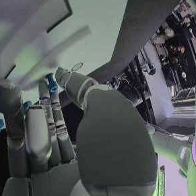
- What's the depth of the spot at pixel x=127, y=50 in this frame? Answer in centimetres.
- Approx. 25.6 centimetres
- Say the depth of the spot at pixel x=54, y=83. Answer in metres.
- Approx. 0.117 metres
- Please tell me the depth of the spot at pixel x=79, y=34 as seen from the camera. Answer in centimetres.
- Approx. 9.1 centimetres
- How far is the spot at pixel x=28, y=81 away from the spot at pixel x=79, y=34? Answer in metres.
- Approx. 0.083 metres
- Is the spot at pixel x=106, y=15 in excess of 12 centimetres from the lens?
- No
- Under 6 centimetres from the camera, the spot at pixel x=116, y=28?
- No
